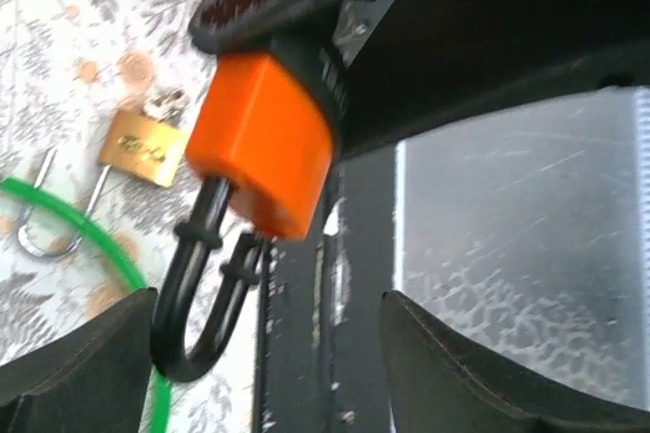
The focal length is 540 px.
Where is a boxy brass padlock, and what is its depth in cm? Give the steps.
Location: (144, 147)
Edges: (134, 174), (154, 119)
Size in pixels = sqrt((154 - 134)^2 + (174 - 119)^2) = 59 px
Actual size ≈ 4.6 cm
Depth = focal length * actual size / size in pixels = 540 * 4.6 / 59 = 42.1 cm
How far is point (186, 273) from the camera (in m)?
0.109
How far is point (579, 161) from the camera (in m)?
0.600
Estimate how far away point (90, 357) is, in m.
0.094
